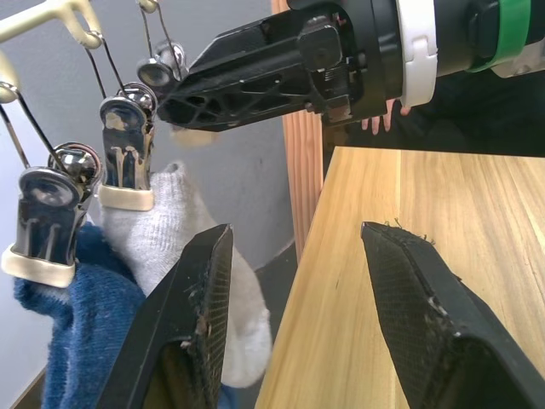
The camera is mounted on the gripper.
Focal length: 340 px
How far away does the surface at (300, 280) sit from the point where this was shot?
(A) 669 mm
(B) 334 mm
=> (B)
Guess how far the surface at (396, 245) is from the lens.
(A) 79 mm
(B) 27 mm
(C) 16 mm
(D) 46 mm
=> (A)
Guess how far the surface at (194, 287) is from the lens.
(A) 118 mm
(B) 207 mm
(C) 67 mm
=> (C)
